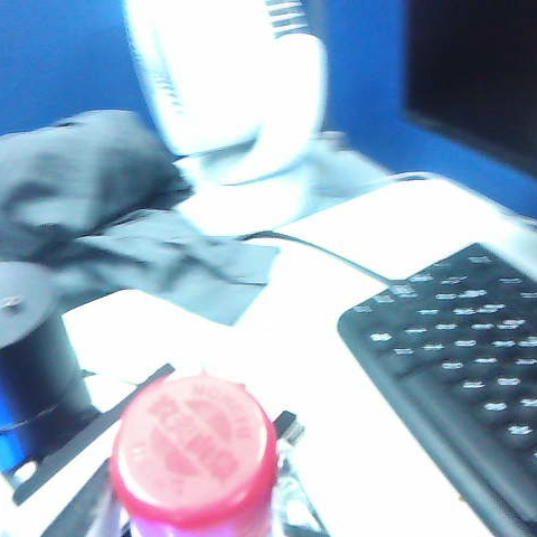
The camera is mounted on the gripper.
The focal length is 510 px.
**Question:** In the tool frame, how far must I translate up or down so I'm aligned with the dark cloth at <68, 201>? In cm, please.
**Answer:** down: 12.1

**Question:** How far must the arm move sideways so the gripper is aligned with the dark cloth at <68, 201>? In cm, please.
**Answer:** left: 16.6

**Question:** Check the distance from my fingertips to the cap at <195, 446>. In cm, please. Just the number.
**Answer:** 0.3

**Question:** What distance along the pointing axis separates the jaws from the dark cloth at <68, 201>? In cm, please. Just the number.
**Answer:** 38.4

